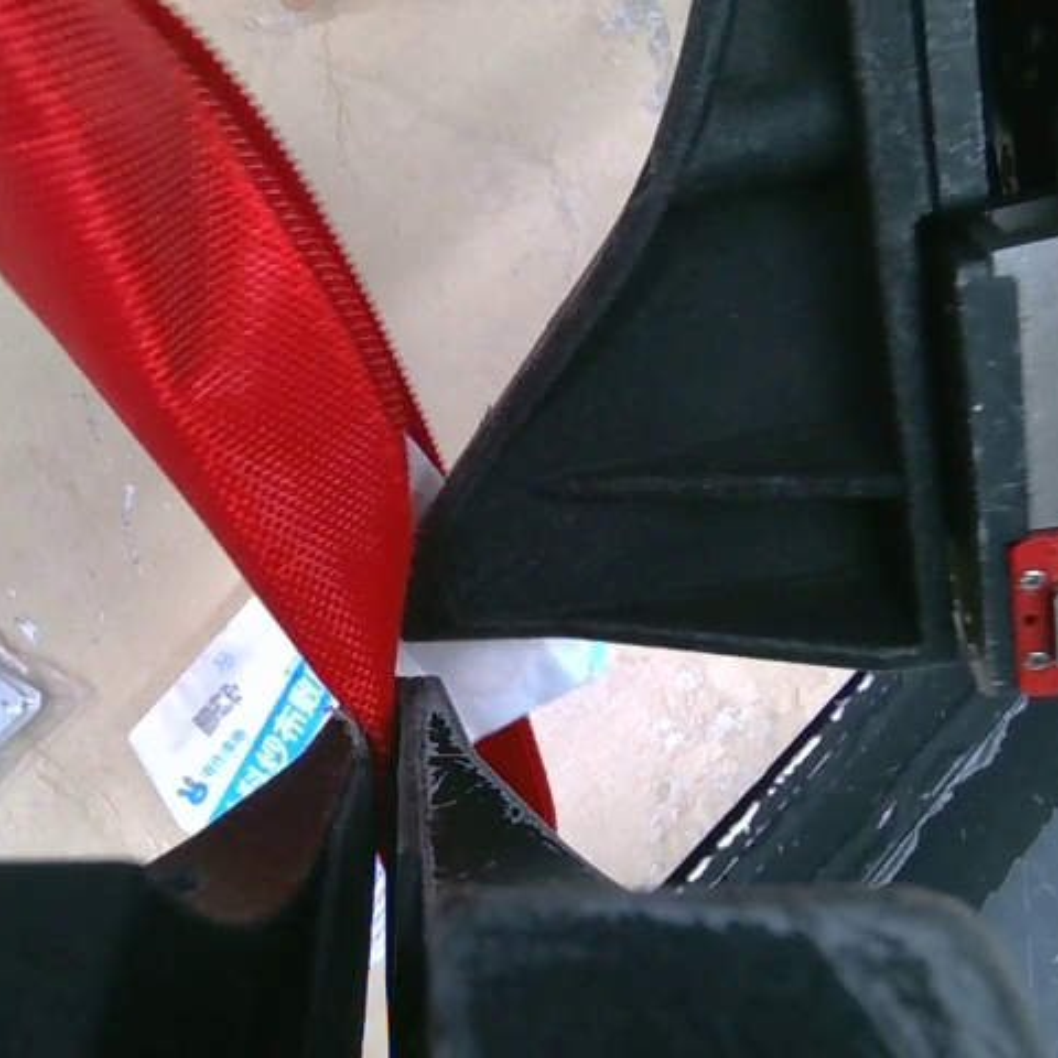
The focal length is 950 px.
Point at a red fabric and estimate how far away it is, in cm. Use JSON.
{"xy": [71, 115], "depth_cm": 8.3}
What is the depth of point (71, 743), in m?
0.308
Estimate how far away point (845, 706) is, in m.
0.404
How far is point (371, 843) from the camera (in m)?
0.095
